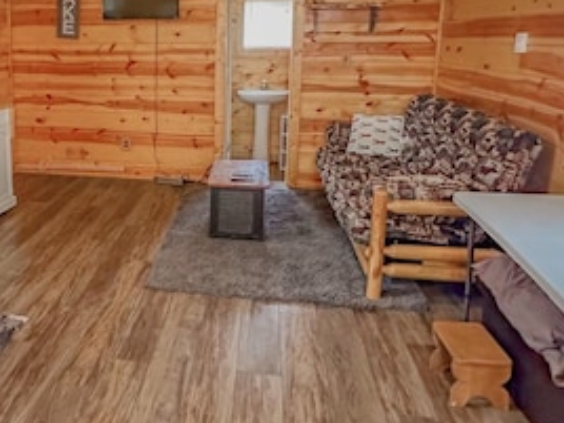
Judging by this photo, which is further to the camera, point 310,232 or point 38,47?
point 38,47

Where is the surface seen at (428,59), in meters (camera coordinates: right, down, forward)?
(1.20, -1.35, 5.22)

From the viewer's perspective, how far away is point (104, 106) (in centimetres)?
537

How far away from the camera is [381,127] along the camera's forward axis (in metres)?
4.99

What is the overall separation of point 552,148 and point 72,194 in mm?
3628

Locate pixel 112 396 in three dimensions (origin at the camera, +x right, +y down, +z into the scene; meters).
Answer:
(-0.72, 0.76, 2.37)

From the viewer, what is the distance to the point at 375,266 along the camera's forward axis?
134 inches

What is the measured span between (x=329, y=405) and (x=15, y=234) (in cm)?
256

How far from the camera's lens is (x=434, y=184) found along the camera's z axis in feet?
11.2

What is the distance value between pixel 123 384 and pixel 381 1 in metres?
3.98

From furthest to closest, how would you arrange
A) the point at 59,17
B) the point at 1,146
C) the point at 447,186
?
the point at 59,17 > the point at 1,146 > the point at 447,186

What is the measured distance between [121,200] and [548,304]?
3.43m

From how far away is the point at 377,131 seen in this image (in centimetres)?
499

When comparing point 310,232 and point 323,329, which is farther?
point 310,232

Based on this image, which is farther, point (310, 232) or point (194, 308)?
point (310, 232)

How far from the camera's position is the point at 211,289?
133 inches

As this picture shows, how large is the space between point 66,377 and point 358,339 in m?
1.42

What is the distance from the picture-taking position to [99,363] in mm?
2575

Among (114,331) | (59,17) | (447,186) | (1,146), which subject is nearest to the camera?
(114,331)

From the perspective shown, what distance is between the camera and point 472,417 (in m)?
2.57

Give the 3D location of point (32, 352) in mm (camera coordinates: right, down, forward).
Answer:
(-1178, 664, 2574)

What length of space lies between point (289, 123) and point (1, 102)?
2.86 meters

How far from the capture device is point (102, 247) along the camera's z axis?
3825 mm
